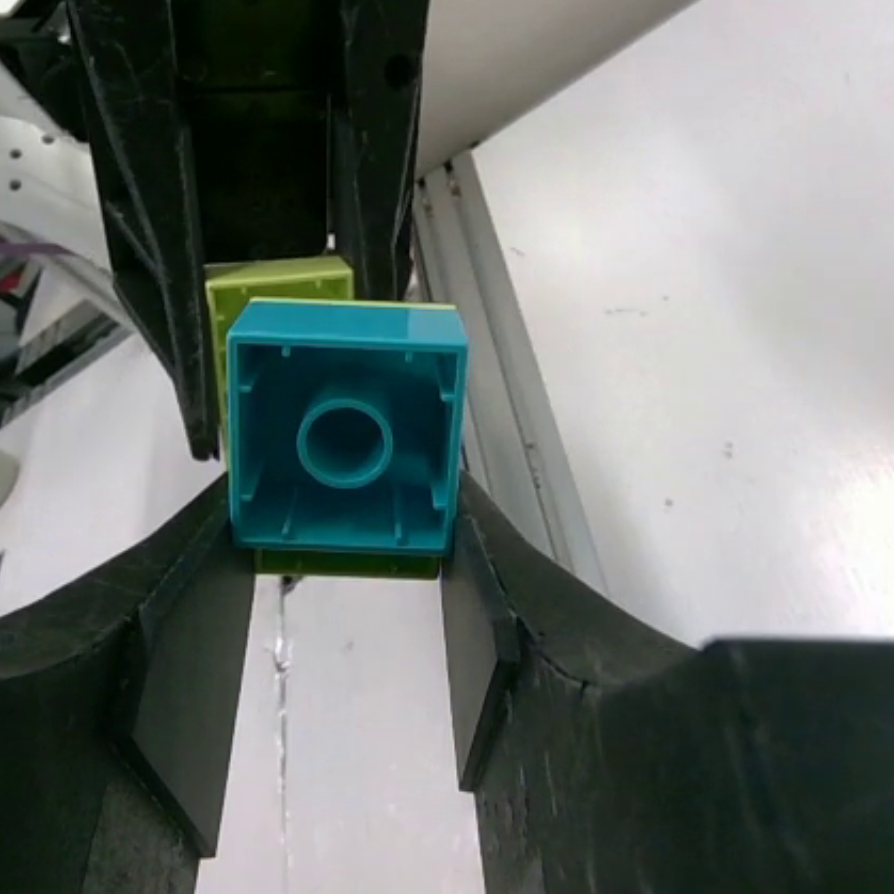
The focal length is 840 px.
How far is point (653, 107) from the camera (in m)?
0.620
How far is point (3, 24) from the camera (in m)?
0.327
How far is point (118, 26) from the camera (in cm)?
17.5
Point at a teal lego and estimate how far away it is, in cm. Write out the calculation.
Location: (346, 391)
Edge pixels: (340, 550), (349, 303)
Size in pixels = sqrt((349 - 340)**2 + (550 - 303)**2) = 247 px
Actual size ~ 3.5 cm
Distance = focal length * actual size / size in pixels = 840 * 3.5 / 247 = 11.9 cm
